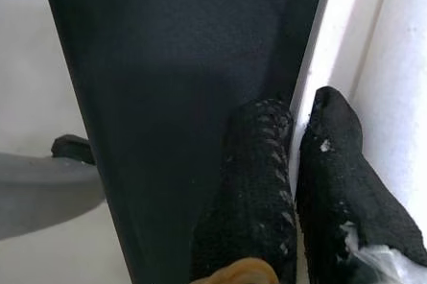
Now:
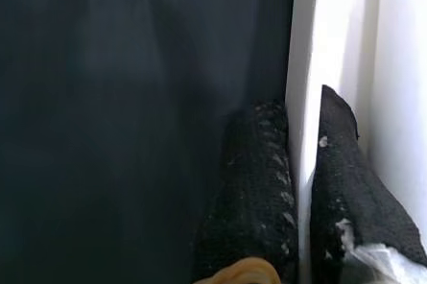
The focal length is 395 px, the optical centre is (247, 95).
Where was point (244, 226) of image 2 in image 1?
on the gripper
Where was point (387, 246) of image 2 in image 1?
on the gripper
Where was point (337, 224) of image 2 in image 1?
on the gripper
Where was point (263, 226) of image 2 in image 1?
on the gripper
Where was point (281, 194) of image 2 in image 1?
on the gripper
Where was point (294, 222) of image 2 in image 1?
on the gripper
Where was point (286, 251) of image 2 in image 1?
on the gripper
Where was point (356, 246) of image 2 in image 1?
on the gripper
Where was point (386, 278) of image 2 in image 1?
on the gripper
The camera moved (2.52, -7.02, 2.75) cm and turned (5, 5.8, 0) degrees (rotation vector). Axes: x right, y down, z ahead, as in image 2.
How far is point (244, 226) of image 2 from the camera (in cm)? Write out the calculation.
In image 1: it moves with the camera, so can't triangulate
Depth ≈ 5.7 cm
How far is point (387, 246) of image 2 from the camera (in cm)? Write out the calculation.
In image 1: it moves with the camera, so can't triangulate
Depth ≈ 5.5 cm
